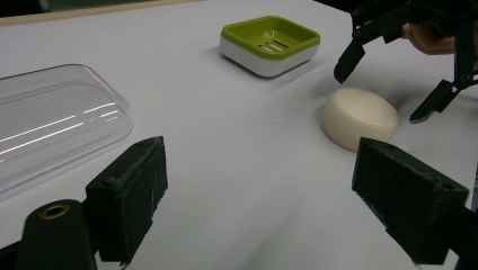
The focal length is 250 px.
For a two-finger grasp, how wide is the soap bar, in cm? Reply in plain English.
Side to side, the width of the soap bar is about 6.4 cm.
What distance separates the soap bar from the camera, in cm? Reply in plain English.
Seen from the camera, the soap bar lies at a depth of 21.6 cm.
